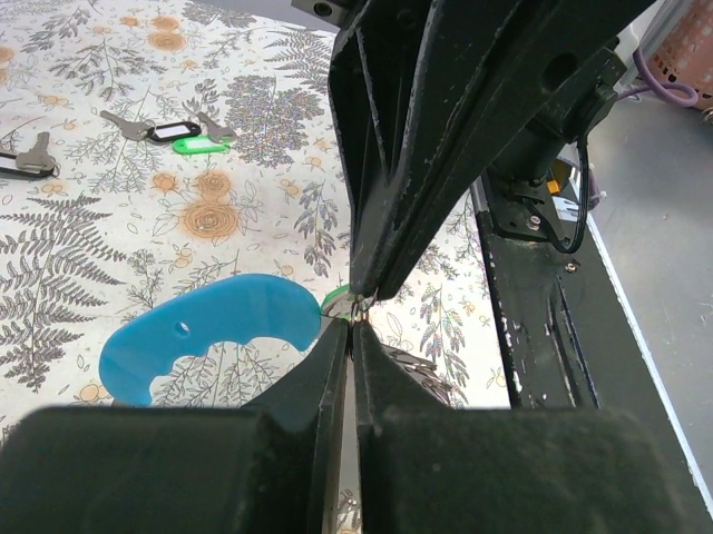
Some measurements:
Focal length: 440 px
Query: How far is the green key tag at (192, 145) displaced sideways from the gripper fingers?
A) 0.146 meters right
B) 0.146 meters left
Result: B
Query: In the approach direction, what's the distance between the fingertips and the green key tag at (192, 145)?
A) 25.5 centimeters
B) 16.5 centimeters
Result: A
